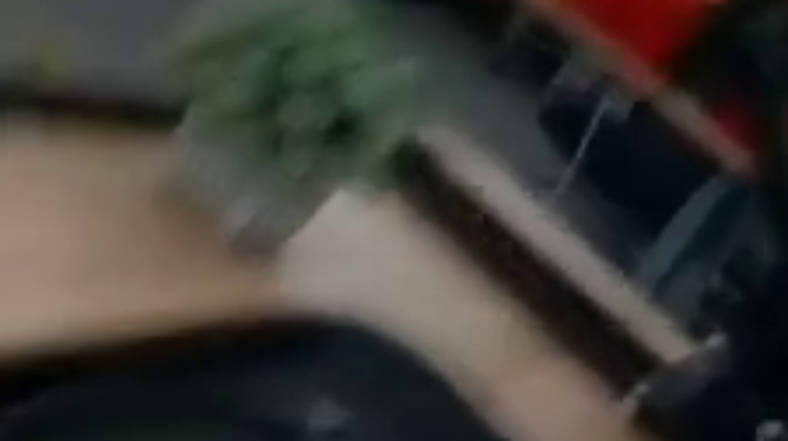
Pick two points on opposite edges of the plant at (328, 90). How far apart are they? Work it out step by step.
Physical size ≈ 13.5 cm
Endpoints: (192, 22), (411, 132)
Apparent size = √((411 − 192)² + (132 − 22)²) = 245 px
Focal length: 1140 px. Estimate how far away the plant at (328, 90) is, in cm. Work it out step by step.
Distance = focal length × physical size / apparent size = 1140 × 13.5 / 245 = 62.8 cm
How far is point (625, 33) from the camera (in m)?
2.39
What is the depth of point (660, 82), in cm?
235.9
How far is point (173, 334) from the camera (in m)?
0.53
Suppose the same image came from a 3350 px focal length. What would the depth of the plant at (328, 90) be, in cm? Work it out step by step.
Distance = focal length × physical size / apparent size = 3350 × 13.5 / 245 = 184.6 cm
